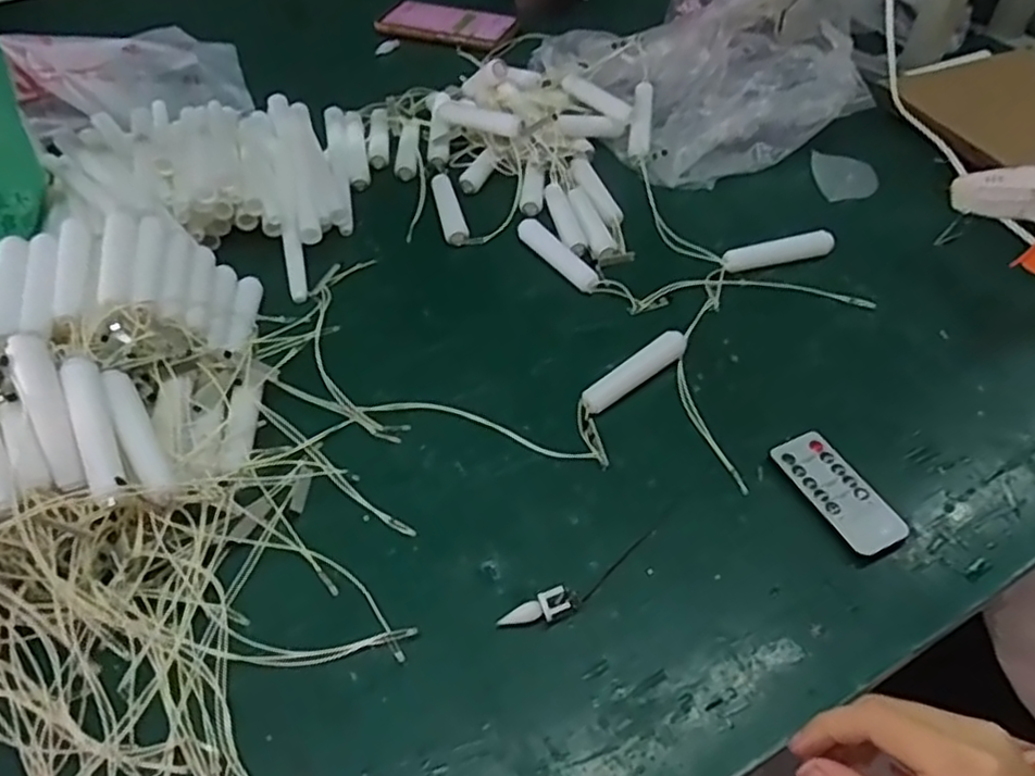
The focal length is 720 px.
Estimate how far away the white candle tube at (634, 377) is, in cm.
49.3
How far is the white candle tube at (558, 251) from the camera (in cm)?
57.4
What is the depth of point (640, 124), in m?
0.674
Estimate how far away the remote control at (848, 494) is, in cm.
43.2
